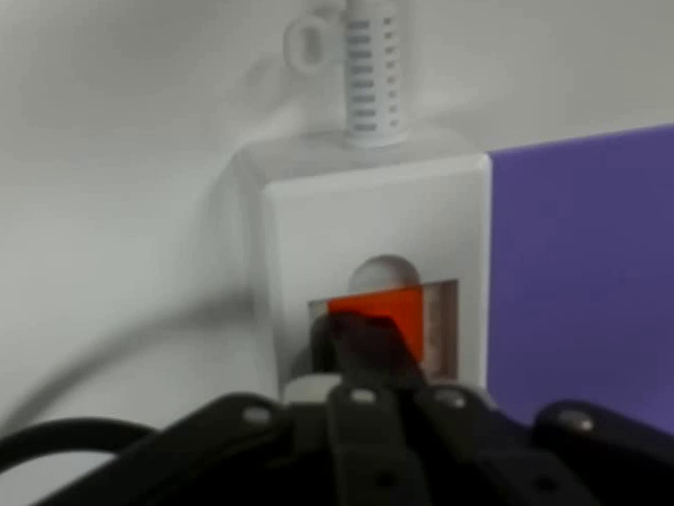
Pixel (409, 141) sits 18.0 cm from the camera.
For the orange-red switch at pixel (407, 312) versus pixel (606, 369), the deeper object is pixel (606, 369).
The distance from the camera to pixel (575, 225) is 22.1 cm.
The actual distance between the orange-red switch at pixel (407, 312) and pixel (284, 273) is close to 2.9 cm.
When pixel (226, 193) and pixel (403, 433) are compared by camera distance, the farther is pixel (226, 193).
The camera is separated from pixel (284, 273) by 16.2 cm.
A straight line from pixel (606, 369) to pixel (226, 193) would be 12.6 cm long.
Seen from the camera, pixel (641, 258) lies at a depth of 22.9 cm.
